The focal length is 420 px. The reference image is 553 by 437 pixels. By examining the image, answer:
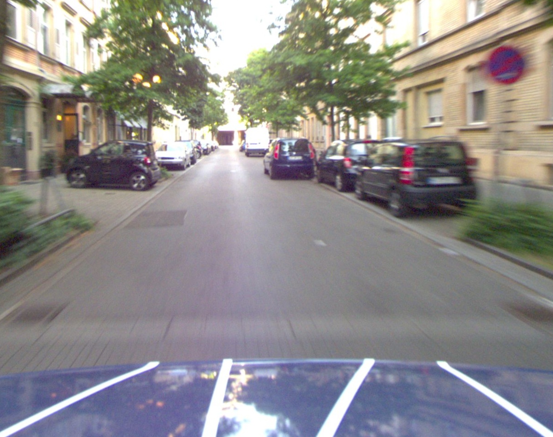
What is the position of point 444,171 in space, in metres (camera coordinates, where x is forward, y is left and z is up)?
(7.98, -2.99, 0.90)

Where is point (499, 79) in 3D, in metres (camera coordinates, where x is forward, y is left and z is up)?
(6.13, -3.13, 2.00)

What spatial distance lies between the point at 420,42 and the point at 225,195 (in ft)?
38.0

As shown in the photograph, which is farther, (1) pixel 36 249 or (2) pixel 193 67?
(2) pixel 193 67

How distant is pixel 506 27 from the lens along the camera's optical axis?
11920mm

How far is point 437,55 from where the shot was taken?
1604 centimetres

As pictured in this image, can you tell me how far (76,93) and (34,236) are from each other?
32.1 feet

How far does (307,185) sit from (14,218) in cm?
1028

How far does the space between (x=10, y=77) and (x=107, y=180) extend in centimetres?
457

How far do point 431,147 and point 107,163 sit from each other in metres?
8.88

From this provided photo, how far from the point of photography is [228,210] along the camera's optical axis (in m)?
9.84

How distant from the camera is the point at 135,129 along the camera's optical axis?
29520mm

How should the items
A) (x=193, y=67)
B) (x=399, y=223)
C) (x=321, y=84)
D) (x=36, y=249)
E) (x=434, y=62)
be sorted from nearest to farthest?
(x=36, y=249)
(x=399, y=223)
(x=193, y=67)
(x=434, y=62)
(x=321, y=84)

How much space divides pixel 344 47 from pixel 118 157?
998cm

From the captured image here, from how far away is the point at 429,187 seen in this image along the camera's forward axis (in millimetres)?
8049

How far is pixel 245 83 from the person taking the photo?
650 inches

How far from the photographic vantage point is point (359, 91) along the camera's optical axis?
16160 mm

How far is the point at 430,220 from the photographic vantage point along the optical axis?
8.34m

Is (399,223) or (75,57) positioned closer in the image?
(399,223)

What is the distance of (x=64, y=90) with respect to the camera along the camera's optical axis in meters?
13.9

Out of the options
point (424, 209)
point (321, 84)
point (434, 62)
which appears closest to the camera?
point (424, 209)

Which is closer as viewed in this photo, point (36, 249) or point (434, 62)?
point (36, 249)

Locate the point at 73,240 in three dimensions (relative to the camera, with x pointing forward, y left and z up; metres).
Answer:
(6.70, 3.38, -0.37)
